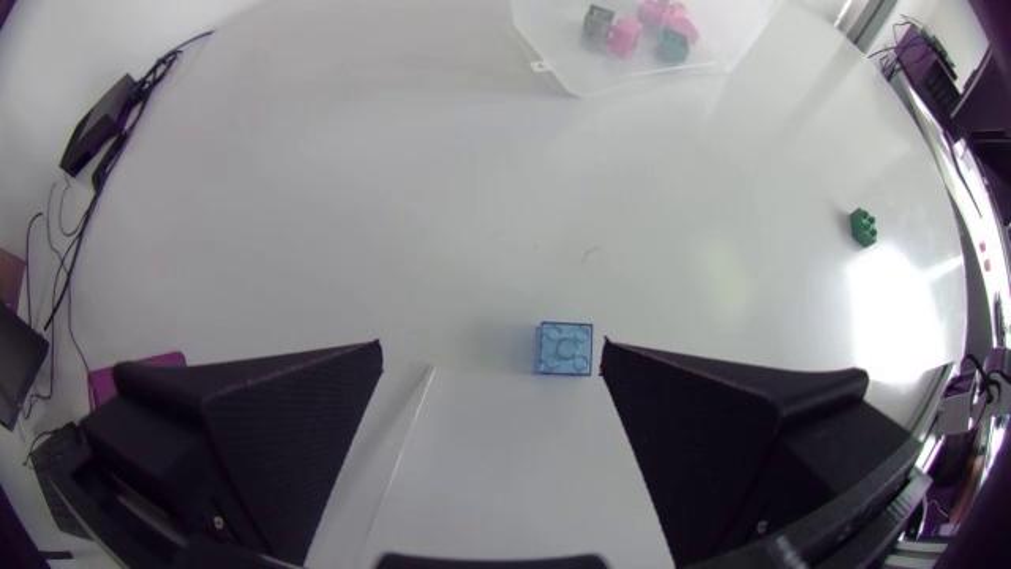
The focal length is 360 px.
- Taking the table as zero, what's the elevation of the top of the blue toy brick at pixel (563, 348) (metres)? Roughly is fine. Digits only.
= 0.02
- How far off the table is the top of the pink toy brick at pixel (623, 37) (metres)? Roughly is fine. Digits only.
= 0.08
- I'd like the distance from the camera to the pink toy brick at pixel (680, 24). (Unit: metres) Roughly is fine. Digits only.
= 0.22
